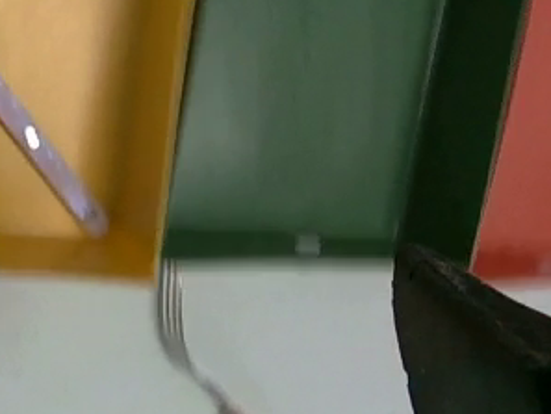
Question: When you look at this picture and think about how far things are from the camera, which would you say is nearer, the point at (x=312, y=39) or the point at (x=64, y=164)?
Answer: The point at (x=64, y=164)

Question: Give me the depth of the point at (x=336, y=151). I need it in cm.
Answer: Approximately 41.6 centimeters

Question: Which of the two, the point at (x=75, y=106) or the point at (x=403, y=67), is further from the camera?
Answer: The point at (x=403, y=67)

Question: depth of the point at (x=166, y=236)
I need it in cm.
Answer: Approximately 35.9 centimeters

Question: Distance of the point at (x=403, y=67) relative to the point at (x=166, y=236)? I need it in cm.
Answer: Approximately 17.3 centimeters

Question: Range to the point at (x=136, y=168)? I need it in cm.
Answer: Approximately 33.1 centimeters

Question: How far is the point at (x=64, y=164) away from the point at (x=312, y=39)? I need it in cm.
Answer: Approximately 14.9 centimeters

